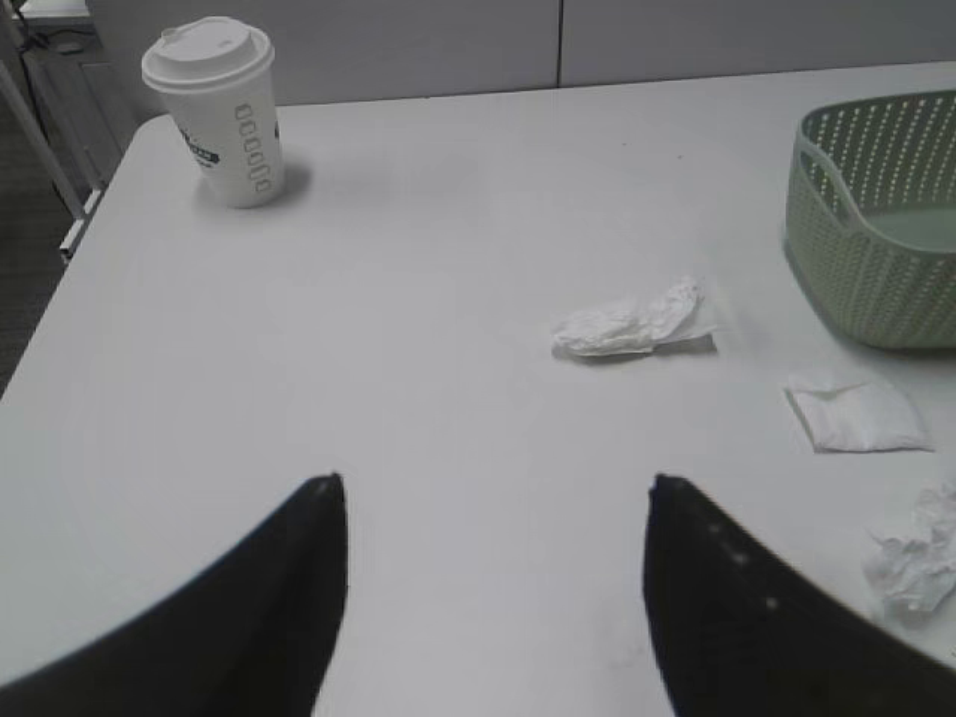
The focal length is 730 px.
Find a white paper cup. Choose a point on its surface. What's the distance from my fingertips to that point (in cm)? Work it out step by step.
Where the fingertips would meet: at (495, 533), depth ≈ 12.0 cm
White paper cup: at (215, 111), depth ≈ 51.7 cm
Forward = object depth - fingertip depth = 51.7 - 12.0 = 39.7 cm
Right of the fingertips ≈ -18.9 cm
Down from the fingertips ≈ -19.0 cm
Distance = sqrt(forward^2 + right^2 + down^2) = sqrt(39.7^2 + (-18.9)^2 + (-19.0)^2) = 47.9 cm
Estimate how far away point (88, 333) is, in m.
0.49
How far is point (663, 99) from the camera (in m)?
0.68
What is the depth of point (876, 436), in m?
0.41
